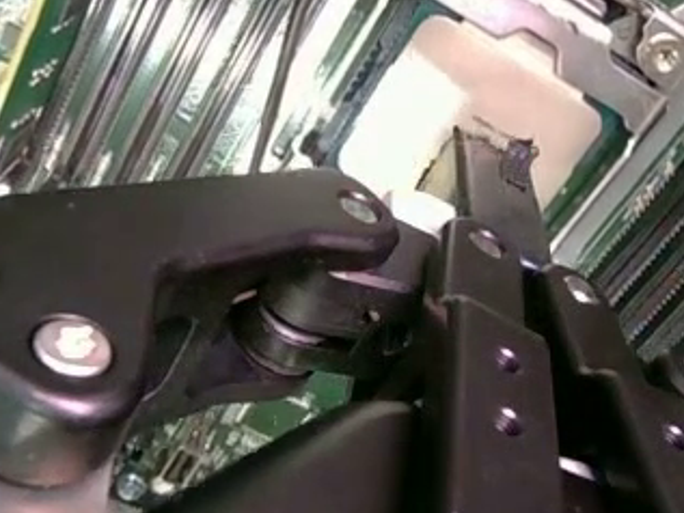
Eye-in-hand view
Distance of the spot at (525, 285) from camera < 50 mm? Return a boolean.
False
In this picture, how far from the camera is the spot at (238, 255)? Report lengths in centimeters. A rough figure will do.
9 cm.
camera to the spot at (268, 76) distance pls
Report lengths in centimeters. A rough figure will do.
17 cm.
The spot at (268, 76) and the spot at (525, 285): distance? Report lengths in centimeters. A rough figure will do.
7 cm.
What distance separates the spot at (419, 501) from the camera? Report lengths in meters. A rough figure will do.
0.07 m.
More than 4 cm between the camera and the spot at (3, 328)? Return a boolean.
True
